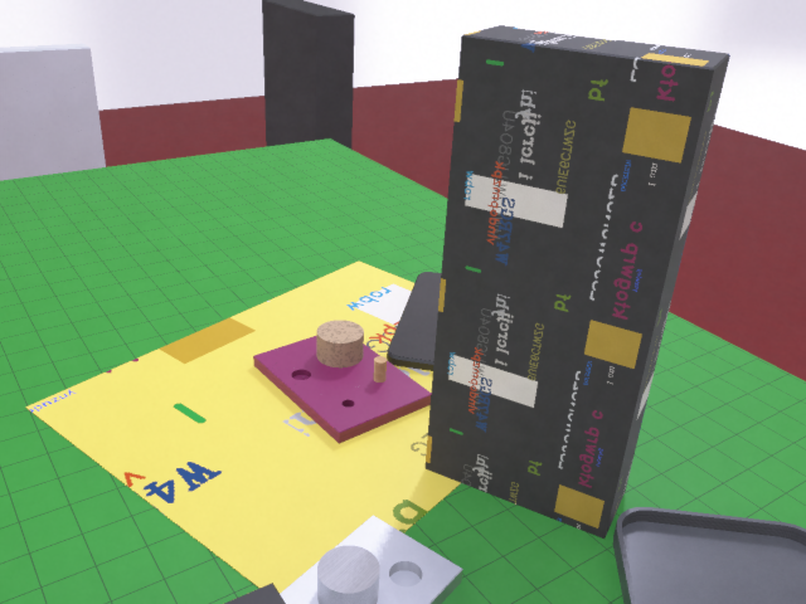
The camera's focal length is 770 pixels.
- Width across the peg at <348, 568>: 0.03 meters
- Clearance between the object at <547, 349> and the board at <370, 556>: 0.06 meters
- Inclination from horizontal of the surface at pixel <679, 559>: 0 deg
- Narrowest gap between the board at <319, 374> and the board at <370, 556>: 0.07 meters
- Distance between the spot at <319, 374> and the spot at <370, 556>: 0.19 meters
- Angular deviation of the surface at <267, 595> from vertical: 90 deg
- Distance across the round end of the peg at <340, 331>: 0.03 meters
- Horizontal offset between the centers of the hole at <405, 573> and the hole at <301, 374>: 0.19 meters
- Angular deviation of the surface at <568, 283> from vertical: 0 deg
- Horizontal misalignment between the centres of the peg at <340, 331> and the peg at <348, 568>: 0.22 meters
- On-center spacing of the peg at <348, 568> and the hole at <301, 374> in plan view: 0.19 meters
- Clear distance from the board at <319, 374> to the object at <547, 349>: 0.03 meters
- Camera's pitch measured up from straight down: 63 deg
